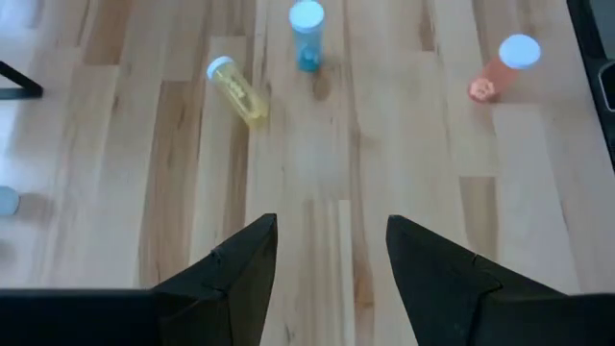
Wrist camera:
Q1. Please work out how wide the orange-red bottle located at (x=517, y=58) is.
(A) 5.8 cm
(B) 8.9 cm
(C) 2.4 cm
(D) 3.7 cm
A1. (C)

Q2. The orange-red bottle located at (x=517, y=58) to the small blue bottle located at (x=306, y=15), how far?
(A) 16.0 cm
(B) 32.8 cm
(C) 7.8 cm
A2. (A)

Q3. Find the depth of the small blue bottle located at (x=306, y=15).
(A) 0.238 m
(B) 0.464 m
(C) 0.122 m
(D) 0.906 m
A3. (A)

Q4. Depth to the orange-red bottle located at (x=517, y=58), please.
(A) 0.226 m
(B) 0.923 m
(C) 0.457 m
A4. (A)

